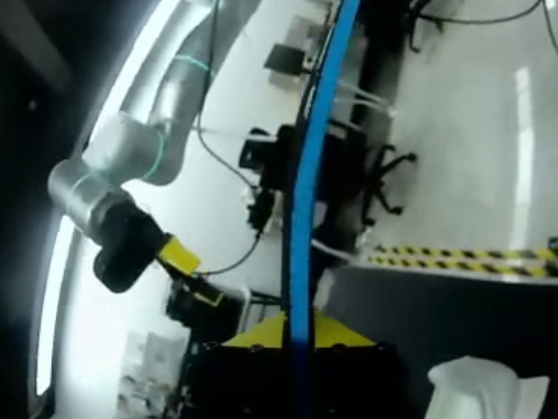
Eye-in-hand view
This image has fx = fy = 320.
1. Depth estimate for point (x=61, y=369), please. Don't use digits.
two hundred sixty-seven centimetres
2. Is the camera more than 58 centimetres away from point (x=131, y=223)? (yes/no)
no
3. I'd like to know the distance between point (x=131, y=223) and point (x=61, y=369). Don't use digits.
three hundred seventy-three centimetres
4. For this image, determine the depth of point (x=235, y=181). Don't use digits.
three hundred five centimetres
5. Point (x=270, y=8) or point (x=429, y=55): which one is farther away from the camera?
point (x=270, y=8)
6. Give me the direct distance from point (x=429, y=55) to point (x=399, y=201). Don't use digits.
one hundred twenty-two centimetres
7. Taking 100 centimetres as the threshold, is point (x=67, y=38) beyond it from the camera? (yes/no)
yes
